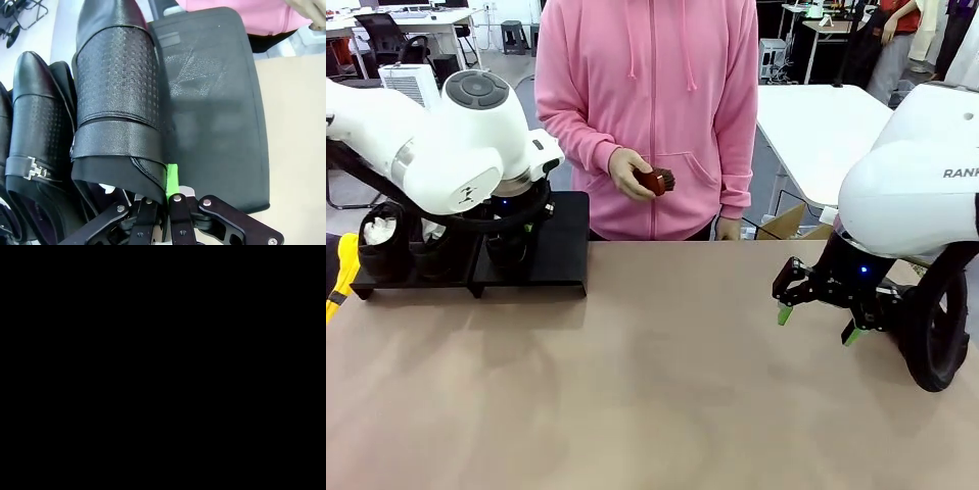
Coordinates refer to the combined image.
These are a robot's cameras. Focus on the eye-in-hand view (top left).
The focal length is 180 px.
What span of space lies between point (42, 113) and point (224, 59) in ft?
0.693

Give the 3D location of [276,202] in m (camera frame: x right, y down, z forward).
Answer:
(0.189, 0.128, 0.252)

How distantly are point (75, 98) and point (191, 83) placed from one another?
0.473ft

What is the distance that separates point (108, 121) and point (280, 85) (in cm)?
28.4

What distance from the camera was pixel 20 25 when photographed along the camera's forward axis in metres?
1.710

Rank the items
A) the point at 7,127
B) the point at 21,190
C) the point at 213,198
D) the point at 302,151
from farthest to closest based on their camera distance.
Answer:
1. the point at 302,151
2. the point at 7,127
3. the point at 21,190
4. the point at 213,198

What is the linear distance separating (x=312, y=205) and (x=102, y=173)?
1.150 feet

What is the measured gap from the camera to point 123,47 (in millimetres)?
123

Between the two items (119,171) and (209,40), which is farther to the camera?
(209,40)

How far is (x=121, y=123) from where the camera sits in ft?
0.359

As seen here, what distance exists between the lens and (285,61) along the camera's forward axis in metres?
0.262

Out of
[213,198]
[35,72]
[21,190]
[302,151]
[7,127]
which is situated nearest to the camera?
[213,198]

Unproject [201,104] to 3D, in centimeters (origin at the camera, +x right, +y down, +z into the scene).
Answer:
(4.0, -2.3, 19.4)

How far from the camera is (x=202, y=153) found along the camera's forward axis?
205 millimetres

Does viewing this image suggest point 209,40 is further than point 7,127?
No

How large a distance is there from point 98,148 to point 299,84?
324 millimetres

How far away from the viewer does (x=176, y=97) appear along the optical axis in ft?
0.647

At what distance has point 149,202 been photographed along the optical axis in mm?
101

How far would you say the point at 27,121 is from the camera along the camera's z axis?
0.569 feet

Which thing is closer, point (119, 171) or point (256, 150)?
point (119, 171)

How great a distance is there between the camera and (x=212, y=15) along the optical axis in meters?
0.171

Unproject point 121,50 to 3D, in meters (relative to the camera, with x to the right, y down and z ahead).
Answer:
(-0.030, -0.053, 0.122)

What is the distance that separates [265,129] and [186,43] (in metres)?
0.129
